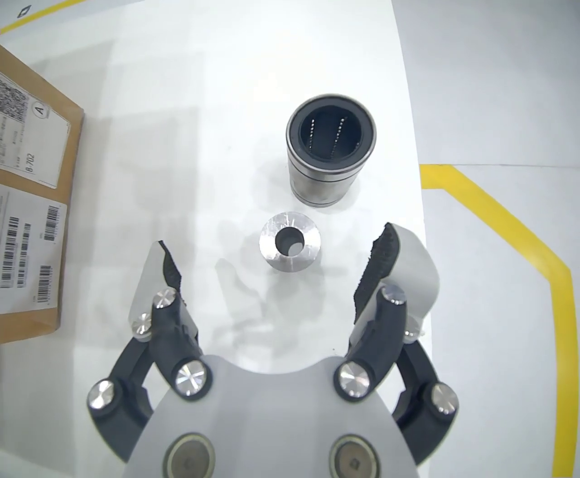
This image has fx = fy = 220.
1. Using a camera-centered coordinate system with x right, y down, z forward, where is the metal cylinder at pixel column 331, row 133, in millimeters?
(33, -66, 144)
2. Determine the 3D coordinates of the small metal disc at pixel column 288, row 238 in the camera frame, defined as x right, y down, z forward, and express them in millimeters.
(4, 5, 145)
